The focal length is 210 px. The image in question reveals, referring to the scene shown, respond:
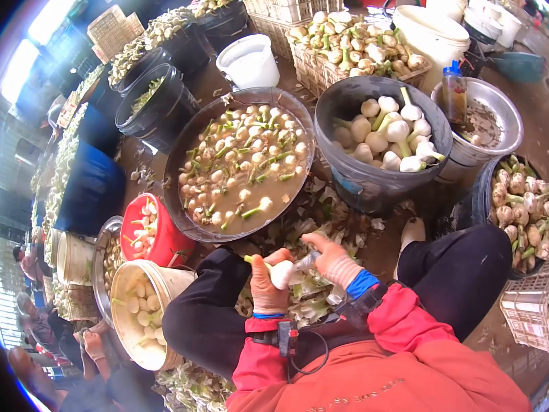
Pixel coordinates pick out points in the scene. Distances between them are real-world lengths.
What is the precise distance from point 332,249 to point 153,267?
44.7cm

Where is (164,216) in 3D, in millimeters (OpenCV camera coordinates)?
(-383, 34, 669)

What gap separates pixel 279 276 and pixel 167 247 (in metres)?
0.492

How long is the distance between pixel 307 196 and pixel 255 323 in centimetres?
50.1

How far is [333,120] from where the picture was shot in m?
0.563

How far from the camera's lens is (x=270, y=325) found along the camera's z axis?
34.6 centimetres

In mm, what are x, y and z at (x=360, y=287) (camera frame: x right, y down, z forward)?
(147, 142, 329)

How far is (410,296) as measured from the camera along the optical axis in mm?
279

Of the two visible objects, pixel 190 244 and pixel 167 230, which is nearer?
pixel 167 230

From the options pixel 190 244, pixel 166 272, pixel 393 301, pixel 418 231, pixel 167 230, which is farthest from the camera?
pixel 190 244

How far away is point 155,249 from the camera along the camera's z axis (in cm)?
60.7

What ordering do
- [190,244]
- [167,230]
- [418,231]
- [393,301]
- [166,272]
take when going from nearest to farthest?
[393,301] → [166,272] → [418,231] → [167,230] → [190,244]

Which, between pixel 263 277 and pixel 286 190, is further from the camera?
pixel 286 190

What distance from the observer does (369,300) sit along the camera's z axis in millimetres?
315

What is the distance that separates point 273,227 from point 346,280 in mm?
432

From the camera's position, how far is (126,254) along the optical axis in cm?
67.7

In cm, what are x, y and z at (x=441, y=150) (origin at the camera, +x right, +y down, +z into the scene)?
(39.9, -14.0, 38.6)

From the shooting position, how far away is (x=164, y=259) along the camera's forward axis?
2.166ft

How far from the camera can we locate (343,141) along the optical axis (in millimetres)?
569

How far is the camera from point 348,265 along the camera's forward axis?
362mm

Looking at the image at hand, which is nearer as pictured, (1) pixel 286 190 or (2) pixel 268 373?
(2) pixel 268 373

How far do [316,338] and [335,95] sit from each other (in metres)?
0.584

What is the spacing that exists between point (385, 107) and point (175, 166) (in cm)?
82.4
